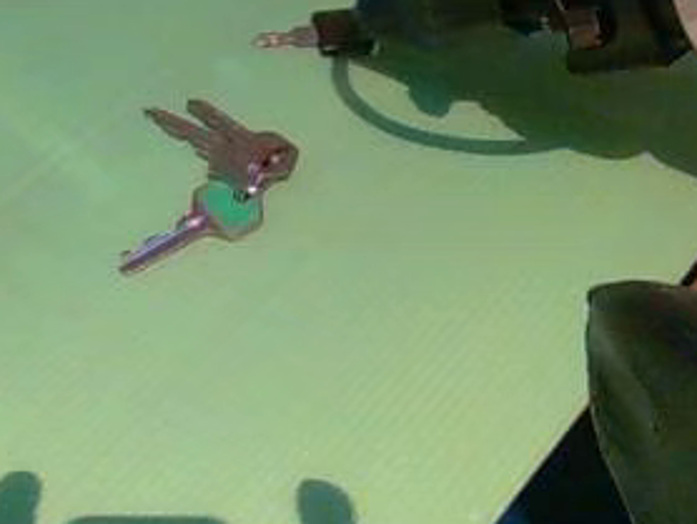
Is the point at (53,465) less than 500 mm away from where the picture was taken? yes
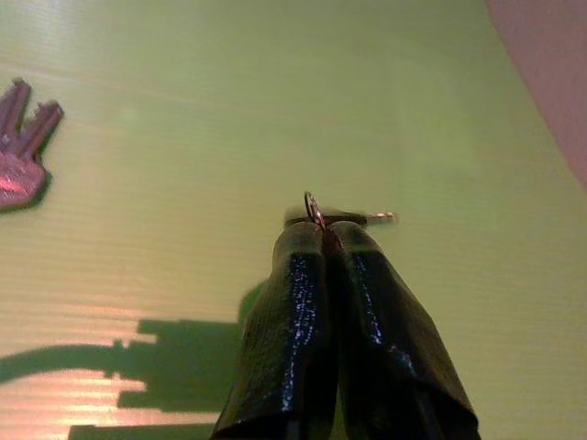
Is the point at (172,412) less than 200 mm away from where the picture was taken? yes
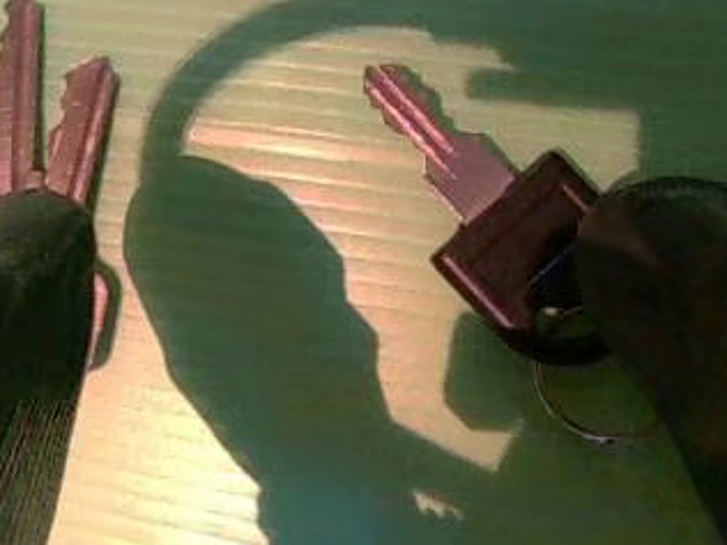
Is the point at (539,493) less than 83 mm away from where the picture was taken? no
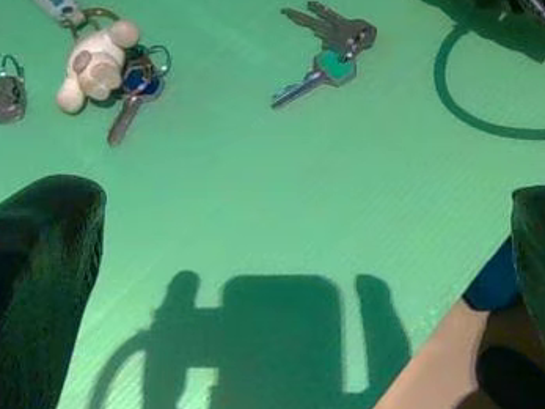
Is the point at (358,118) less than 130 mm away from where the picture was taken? no
